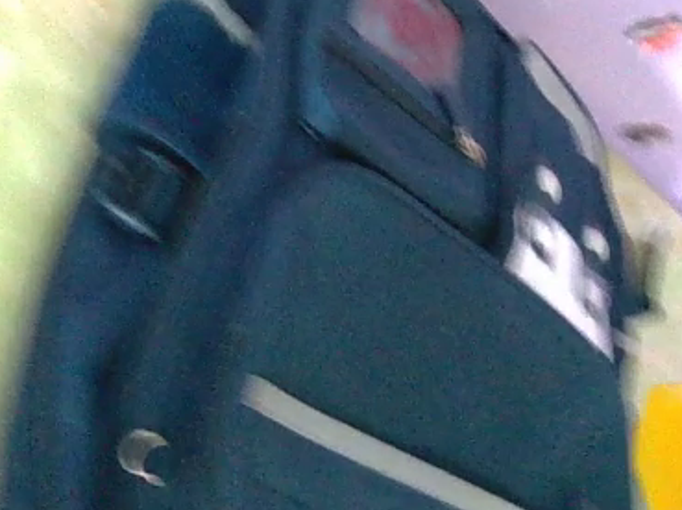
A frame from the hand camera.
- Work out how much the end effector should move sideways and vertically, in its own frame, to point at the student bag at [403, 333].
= 4.1 cm right and 13.4 cm down
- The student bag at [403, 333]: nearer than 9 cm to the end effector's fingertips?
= no
